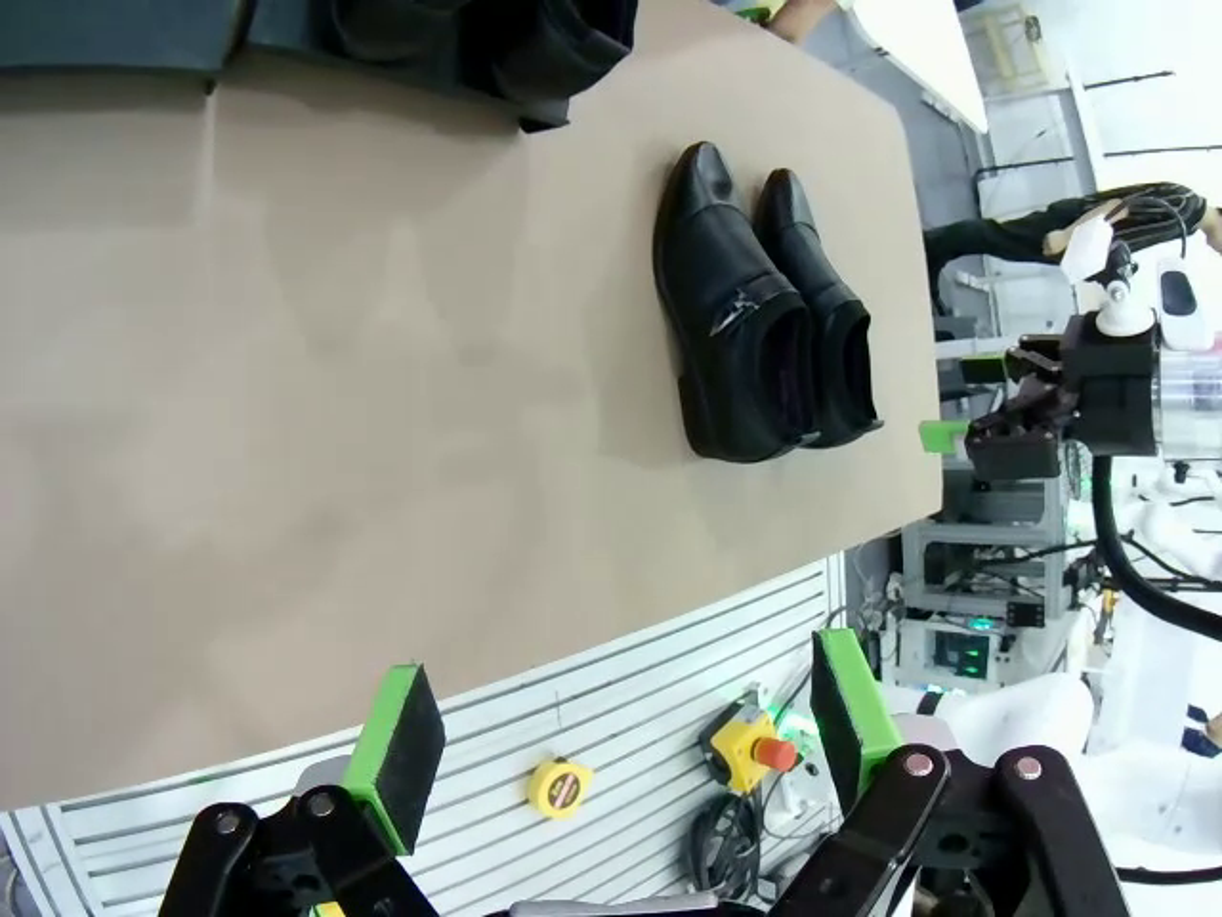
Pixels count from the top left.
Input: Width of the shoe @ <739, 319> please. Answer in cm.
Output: 10.5 cm
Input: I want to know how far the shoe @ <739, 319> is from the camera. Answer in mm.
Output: 509 mm
